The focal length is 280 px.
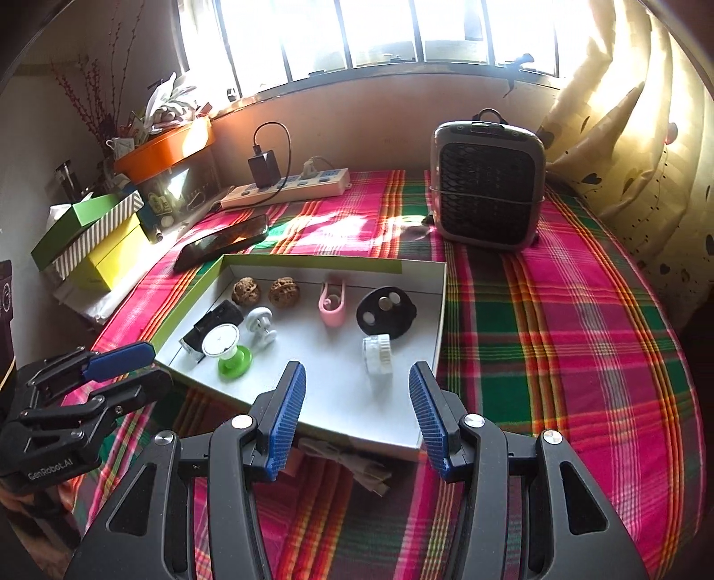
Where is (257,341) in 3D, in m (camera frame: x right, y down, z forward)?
(-0.086, 0.037, 0.231)

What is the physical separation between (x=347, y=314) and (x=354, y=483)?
5.42 inches

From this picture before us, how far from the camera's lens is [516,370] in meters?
0.17

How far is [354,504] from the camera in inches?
5.09

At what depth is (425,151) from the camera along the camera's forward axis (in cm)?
47.6

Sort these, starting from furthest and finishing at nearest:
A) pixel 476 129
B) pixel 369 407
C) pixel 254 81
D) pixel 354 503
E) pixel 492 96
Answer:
1. pixel 254 81
2. pixel 492 96
3. pixel 476 129
4. pixel 369 407
5. pixel 354 503

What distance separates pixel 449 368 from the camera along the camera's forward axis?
18.5 centimetres

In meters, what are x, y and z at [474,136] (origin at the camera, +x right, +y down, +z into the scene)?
(0.108, -0.147, 0.200)

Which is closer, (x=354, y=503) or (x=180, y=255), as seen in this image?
(x=354, y=503)

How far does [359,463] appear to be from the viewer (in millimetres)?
137

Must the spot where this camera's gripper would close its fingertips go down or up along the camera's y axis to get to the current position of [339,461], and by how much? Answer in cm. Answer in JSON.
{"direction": "down", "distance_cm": 6.0}

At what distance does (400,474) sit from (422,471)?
0.044 ft

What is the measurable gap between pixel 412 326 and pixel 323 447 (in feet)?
0.38

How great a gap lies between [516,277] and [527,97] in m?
0.40

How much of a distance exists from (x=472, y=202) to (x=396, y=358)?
6.56 inches

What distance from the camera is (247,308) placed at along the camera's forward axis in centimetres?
26.4

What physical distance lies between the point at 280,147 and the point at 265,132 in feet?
0.18

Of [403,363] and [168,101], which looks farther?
[168,101]

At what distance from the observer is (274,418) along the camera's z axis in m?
0.08

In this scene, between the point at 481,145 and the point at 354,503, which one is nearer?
the point at 354,503

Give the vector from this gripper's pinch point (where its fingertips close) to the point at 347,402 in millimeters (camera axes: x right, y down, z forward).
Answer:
(-6, 34, 49)

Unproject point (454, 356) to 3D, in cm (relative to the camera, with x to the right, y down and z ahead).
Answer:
(7.3, 4.2, 19.2)

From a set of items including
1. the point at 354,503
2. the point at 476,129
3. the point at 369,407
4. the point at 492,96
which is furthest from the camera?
the point at 492,96

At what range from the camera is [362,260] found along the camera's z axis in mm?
236

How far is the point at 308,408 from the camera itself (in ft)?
0.59

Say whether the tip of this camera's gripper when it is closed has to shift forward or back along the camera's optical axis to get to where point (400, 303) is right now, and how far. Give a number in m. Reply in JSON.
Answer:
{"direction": "forward", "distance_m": 0.082}

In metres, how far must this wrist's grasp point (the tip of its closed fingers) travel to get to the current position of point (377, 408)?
0.06
